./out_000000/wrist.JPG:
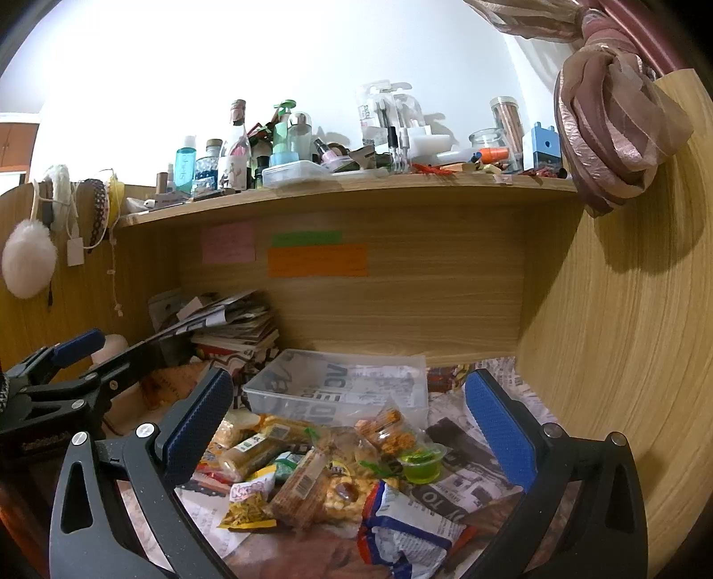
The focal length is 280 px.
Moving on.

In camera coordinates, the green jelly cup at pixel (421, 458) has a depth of 0.250 m.
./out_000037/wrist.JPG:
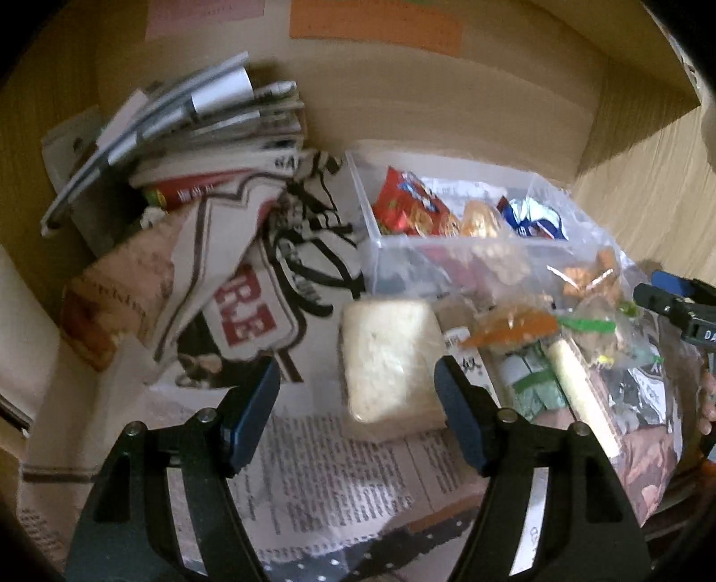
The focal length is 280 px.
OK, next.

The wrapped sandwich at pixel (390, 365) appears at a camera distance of 0.129 m.
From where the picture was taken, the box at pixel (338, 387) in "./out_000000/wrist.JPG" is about 0.504 m away.
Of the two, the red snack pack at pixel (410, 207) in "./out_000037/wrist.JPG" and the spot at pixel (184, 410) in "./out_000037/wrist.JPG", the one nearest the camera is the spot at pixel (184, 410) in "./out_000037/wrist.JPG".
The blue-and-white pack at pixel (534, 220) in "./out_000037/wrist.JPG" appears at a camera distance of 0.223 m.
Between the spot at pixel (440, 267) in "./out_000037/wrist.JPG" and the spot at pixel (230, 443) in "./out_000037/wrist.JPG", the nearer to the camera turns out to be the spot at pixel (230, 443) in "./out_000037/wrist.JPG".
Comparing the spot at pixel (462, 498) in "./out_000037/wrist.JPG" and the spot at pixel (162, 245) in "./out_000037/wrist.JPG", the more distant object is the spot at pixel (162, 245) in "./out_000037/wrist.JPG".
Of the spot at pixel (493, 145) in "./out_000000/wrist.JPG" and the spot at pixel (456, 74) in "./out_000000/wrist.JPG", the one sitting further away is the spot at pixel (456, 74) in "./out_000000/wrist.JPG".
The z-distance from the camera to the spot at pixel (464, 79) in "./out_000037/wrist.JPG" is 0.258 m.
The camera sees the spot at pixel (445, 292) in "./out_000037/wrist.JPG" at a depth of 0.188 m.
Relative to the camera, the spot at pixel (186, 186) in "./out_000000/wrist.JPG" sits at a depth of 0.428 m.
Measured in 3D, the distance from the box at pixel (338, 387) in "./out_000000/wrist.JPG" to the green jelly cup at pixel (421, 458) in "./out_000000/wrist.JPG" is 0.272 m.
